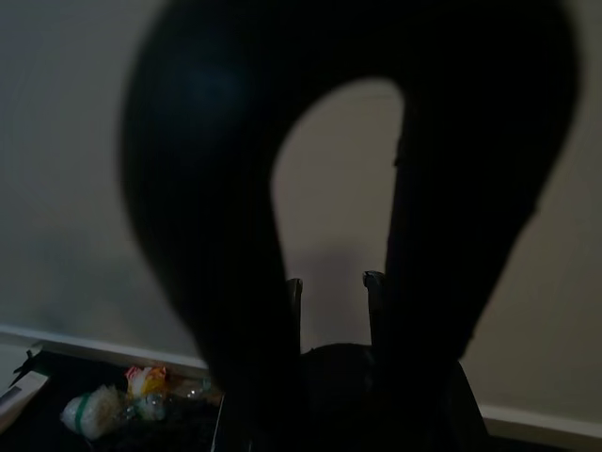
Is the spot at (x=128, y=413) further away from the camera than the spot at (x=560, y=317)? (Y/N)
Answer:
Y
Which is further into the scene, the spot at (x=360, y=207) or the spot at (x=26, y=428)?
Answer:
the spot at (x=26, y=428)
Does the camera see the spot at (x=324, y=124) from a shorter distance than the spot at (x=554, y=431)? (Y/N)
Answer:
Y
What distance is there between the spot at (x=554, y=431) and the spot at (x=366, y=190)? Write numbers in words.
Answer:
fifty-one centimetres
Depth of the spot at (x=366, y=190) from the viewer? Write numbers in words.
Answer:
thirty-three centimetres
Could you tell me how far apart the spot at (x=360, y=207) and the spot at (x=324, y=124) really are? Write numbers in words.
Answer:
nine centimetres
